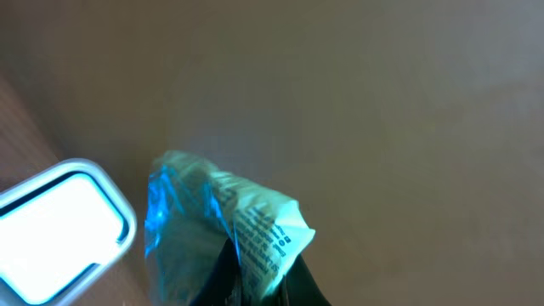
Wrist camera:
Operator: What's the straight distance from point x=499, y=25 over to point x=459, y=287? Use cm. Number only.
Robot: 23.8
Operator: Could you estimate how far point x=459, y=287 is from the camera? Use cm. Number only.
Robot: 26.9
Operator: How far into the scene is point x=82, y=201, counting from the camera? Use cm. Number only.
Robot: 21.2
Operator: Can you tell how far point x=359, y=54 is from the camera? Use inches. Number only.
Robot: 9.1
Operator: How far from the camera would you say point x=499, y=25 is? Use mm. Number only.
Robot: 205
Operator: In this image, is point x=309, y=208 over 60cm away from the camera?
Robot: no
